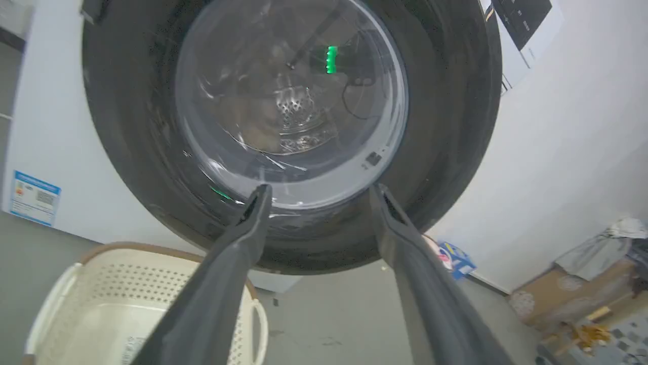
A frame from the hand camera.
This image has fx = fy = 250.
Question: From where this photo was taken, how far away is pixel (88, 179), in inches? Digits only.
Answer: 15.3

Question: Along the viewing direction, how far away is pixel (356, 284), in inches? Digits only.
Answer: 39.2

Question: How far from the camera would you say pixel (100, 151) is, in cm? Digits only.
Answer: 36.7

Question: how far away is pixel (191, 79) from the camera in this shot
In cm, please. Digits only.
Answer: 34.5

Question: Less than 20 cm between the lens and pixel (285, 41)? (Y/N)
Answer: N

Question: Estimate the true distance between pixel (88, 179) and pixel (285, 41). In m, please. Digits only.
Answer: 0.385

